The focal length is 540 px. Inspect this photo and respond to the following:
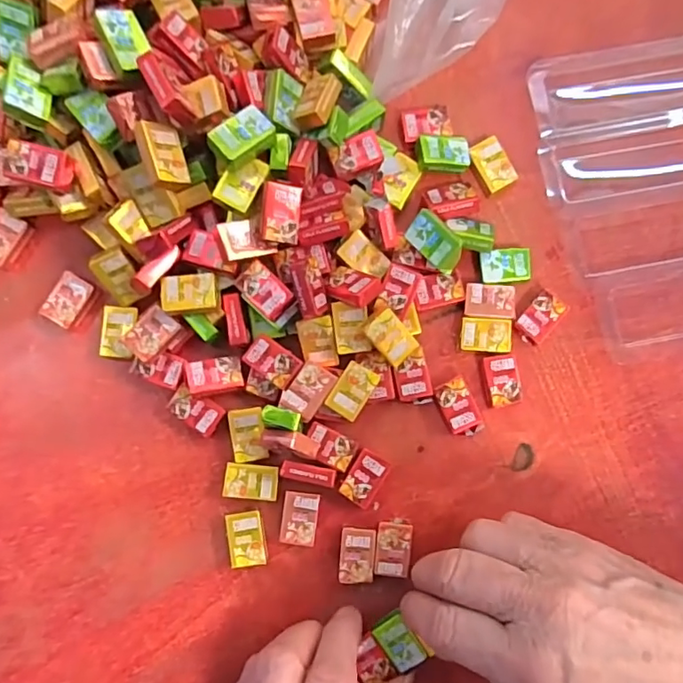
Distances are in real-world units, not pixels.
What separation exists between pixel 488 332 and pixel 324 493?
0.114m

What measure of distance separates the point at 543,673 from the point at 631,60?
30.1 cm

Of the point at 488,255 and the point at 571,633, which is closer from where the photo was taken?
the point at 571,633

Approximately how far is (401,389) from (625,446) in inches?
4.68

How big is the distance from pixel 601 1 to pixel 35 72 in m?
0.281

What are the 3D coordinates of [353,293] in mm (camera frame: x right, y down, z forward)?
(7, -20, 256)

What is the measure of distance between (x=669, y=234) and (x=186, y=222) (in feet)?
0.790

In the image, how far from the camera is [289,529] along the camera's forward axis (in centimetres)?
25.3

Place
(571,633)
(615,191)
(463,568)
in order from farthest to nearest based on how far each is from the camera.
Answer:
(615,191)
(463,568)
(571,633)

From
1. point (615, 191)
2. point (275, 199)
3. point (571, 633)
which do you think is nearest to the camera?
point (571, 633)

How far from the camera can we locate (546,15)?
0.996 feet

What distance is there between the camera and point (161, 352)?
0.269 meters

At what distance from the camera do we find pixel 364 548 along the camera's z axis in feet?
0.818

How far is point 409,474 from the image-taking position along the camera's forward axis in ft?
0.862

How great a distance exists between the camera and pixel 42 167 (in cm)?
25.7

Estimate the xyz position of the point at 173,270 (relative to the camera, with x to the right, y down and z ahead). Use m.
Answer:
(-0.076, -0.030, 0.267)

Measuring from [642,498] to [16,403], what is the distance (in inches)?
12.50

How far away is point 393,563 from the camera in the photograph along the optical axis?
0.811ft

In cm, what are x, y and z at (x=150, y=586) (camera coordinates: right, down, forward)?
(-9.2, 12.2, 26.0)

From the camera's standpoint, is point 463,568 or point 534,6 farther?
point 534,6

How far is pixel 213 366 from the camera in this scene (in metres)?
0.267

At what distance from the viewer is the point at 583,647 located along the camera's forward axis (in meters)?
0.172

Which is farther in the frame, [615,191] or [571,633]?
[615,191]
